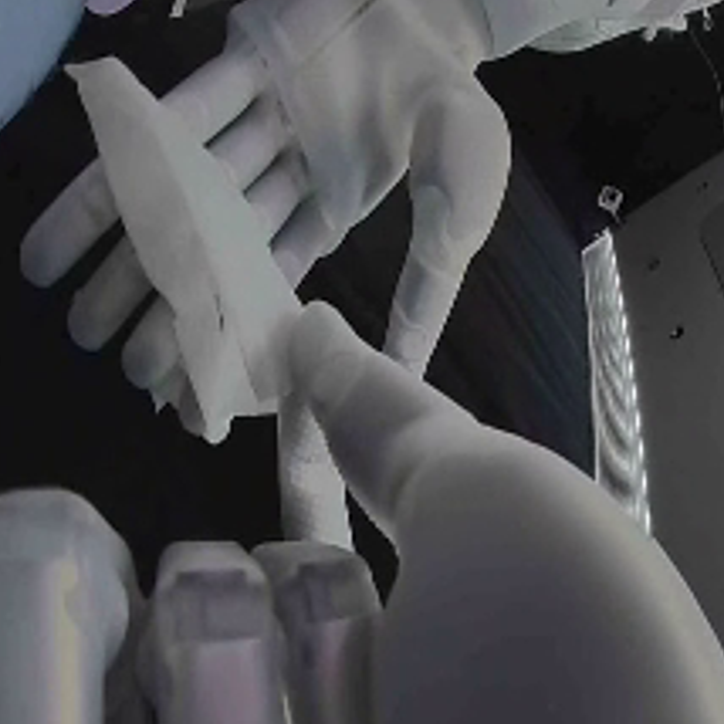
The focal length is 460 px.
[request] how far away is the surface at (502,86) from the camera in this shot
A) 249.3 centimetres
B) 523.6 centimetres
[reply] A) 249.3 centimetres
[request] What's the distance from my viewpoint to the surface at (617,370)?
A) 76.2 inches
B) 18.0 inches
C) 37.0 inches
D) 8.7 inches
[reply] A) 76.2 inches
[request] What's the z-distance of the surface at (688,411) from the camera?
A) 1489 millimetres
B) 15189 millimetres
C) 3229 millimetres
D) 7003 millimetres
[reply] A) 1489 millimetres
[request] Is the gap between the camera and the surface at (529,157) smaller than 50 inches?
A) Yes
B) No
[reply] B) No
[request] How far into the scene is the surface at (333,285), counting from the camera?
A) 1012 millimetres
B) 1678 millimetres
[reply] A) 1012 millimetres
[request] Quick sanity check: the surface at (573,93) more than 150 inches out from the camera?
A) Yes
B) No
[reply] B) No
